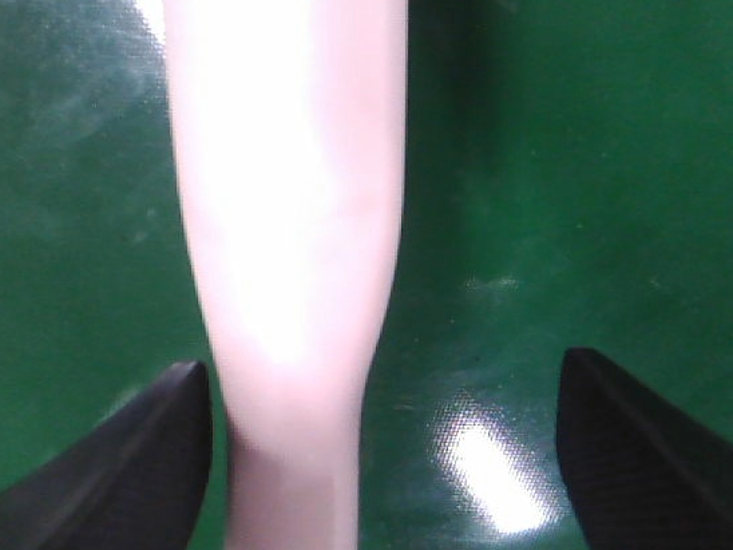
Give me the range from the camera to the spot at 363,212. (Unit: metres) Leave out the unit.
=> 0.107
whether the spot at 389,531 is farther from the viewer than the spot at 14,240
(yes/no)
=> Yes
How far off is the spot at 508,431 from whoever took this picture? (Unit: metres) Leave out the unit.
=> 0.191
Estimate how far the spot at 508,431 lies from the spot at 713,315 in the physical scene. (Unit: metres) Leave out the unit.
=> 0.064
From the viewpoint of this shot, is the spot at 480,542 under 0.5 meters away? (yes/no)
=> Yes
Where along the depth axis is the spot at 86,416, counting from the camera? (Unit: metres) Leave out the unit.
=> 0.191
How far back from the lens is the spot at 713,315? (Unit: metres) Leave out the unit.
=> 0.179
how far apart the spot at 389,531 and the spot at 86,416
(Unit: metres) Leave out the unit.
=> 0.094
